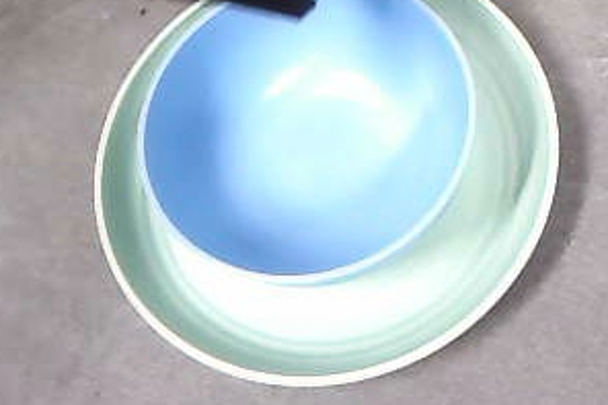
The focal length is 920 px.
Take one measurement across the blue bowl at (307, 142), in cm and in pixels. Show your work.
Real size ≈ 13.4 cm
Opposite edges: (148, 186), (469, 77)
Apparent size = √((469 - 148)² + (186 - 77)²) = 339 px
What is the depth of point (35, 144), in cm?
45.4
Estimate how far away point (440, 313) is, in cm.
36.8
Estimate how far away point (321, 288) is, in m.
0.388
